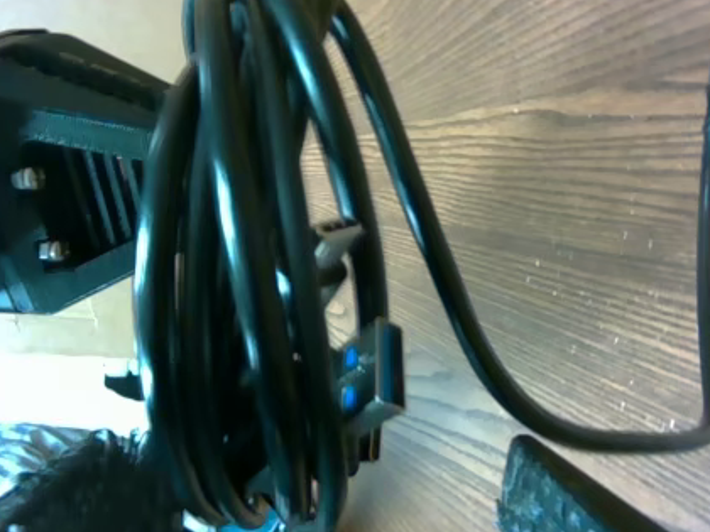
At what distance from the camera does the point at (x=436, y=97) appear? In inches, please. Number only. 15.3
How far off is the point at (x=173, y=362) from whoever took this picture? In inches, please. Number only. 3.0
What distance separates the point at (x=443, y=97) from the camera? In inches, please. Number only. 15.0
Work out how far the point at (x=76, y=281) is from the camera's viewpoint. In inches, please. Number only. 5.7
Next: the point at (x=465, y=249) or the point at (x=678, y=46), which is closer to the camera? point at (x=678, y=46)
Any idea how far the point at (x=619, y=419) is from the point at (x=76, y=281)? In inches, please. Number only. 8.5
